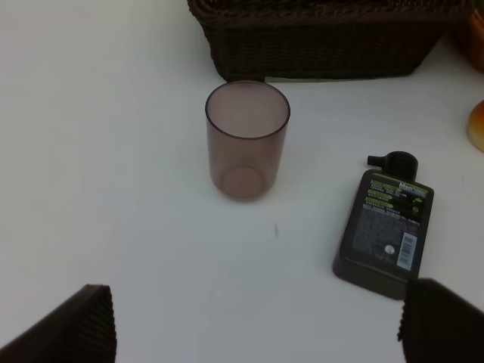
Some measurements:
Looking at the cup, how wide is it? No need to be exact. Around 6 cm across.
What's the distance between the cup at (x=247, y=113) and the dark brown basket at (x=335, y=39)? No need to be exact. That's roughly 14 cm.
What depth would a depth sensor at the camera report for the cup? No need to be exact. I'd say 41 cm.
how far away is the dark brown basket at (x=335, y=39) from the camera in this shot
No need to be exact. Estimated at 48 cm.
longest dimension the cup
No need to be exact. My estimate is 11 cm.
